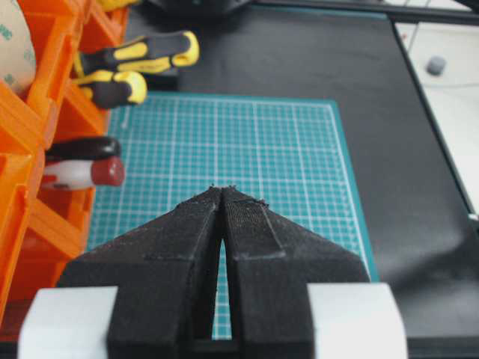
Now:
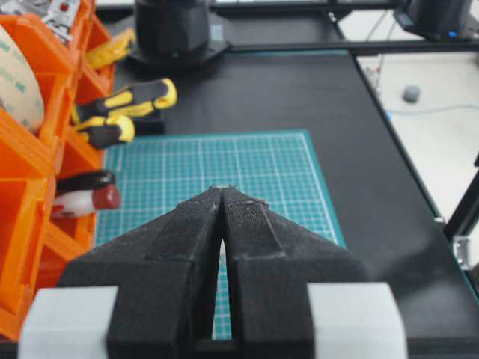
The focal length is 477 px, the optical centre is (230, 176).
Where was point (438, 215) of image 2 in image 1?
[473, 212]
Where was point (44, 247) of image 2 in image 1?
[28, 231]
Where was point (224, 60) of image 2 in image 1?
[250, 13]
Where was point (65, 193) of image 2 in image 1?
[59, 161]
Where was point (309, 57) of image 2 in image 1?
[343, 18]
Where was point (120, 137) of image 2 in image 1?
[130, 98]
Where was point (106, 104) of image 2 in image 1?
[116, 56]
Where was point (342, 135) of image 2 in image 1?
[373, 111]
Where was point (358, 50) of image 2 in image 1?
[395, 15]
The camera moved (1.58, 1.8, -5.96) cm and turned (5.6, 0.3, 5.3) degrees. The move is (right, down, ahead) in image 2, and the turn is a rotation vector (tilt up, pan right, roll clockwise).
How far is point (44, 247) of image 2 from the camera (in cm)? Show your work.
Match in image 1: (28, 231)
Lens distortion: small
Without the rotation = (28, 231) rotated by (-5.6, -0.3, -5.3) degrees = (30, 298)
Disparity in y = 298 - 247 = 51 px
Pixels from centre = 298 - 176 = 122 px
Depth = (focal length * move down - pixels from centre * move ahead) / disparity = (477 * 1.8 - 122 * (-5.96)) / 51 = (858.6 - (-727.12)) / 51 = 1585.72 / 51 = 31.1 cm
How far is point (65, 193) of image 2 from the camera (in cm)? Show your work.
Match in image 1: (59, 161)
Lens distortion: small
Without the rotation = (59, 161) rotated by (-5.6, -0.3, -5.3) degrees = (57, 224)
Disparity in y = 224 - 193 = 31 px
Pixels from centre = 224 - 176 = 48 px
Depth = (focal length * move down - pixels from centre * move ahead) / disparity = (477 * 1.8 - 48 * (-5.96)) / 31 = (858.6 - (-286.08)) / 31 = 1144.68 / 31 = 36.9 cm
